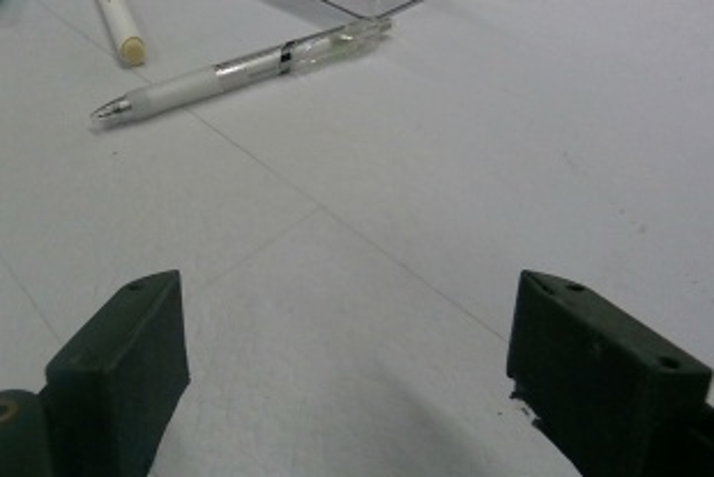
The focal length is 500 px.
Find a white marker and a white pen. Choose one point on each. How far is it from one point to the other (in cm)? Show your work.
White marker: at (123, 28), depth ≈ 23.5 cm
White pen: at (302, 54), depth ≈ 22.8 cm
Gap across the image ≈ 8.6 cm
Depth gap = 23.5 − 22.8 = 0.7 cm
Distance = √(gap across the image² + depth gap²) = √(8.6² + 0.7²) = 8.6 cm
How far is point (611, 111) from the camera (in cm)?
20.9
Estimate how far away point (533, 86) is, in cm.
22.1
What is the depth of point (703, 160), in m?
0.19
